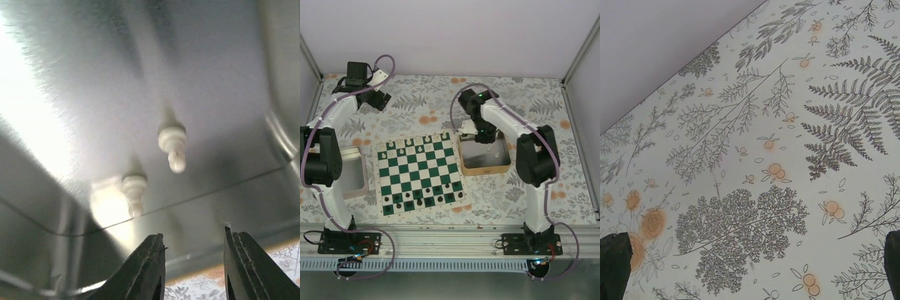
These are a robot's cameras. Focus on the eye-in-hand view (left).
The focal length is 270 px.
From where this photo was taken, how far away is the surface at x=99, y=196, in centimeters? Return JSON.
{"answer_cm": 18.6}
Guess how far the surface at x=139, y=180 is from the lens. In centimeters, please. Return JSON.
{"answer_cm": 17.5}
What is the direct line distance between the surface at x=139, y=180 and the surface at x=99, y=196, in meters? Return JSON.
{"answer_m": 0.031}
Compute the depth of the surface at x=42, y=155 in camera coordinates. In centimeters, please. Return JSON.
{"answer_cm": 15.8}
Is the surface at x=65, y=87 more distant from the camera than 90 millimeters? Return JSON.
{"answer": true}
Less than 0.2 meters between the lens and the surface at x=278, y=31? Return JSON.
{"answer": true}
